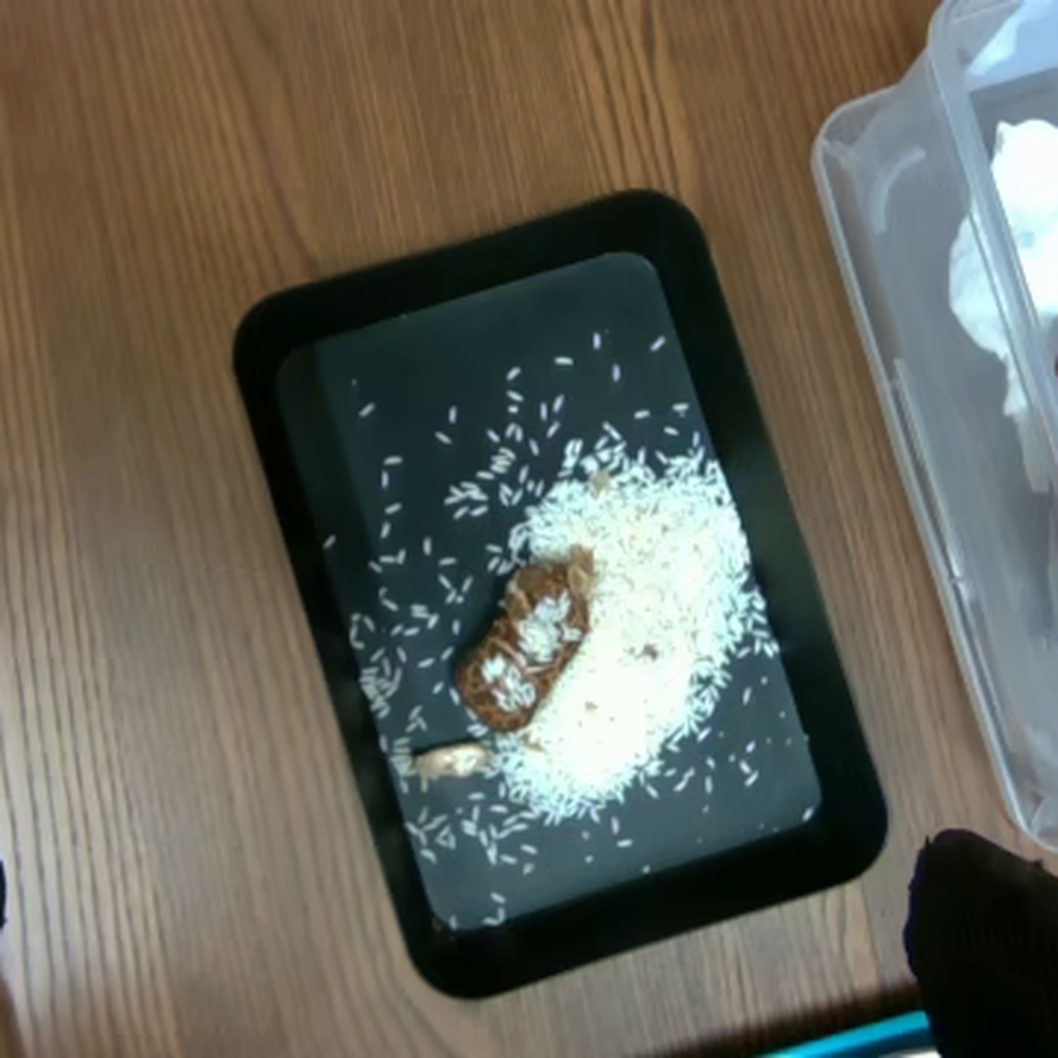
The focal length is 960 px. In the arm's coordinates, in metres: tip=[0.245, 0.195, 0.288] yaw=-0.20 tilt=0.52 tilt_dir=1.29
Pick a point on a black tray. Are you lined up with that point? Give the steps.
Black tray: at (380, 348)
Spot straight below the gripper: (424, 663)
Gap right in the picture ≈ -0.019 m
Gap up in the picture ≈ 0.129 m
Picture right, in the arm's axes = (cos(yaw), sin(yaw)) = (cos(-0.20), sin(-0.20)) = (0.980, -0.199)
Picture up, in the arm's axes = (-sin(yaw), cos(yaw)) = (0.199, 0.980)
Move = gap right · picture right + gap up · picture up = -0.019 · (0.980, -0.199) + 0.129 · (0.199, 0.980) = (0.007, 0.130) m
Target = tip + move = (0.245, 0.195) + (0.007, 0.130) = (0.252, 0.325) m
Length of the move = √(0.007² + 0.130²) = 0.130 m
Lined up (within 0.02 m)? 0.130 ≥ 0.02, so no
